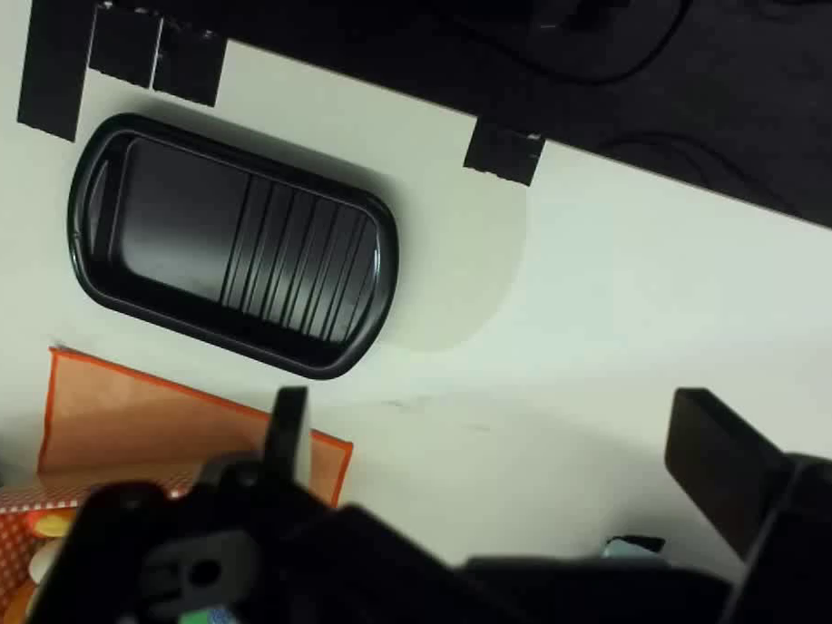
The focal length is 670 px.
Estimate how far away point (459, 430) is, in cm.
54.8
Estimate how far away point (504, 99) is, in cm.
120.1
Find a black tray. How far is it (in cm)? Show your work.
Pixel: (232, 248)
Endpoints: (71, 194), (390, 302)
Size in the image = sqrt((390 - 71)^2 + (302 - 194)^2) = 337 px
Real size: about 25.6 cm
Distance from the camera = focal length * real size / size in the image = 670 * 25.6 / 337 = 50.9 cm
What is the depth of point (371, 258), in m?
0.503
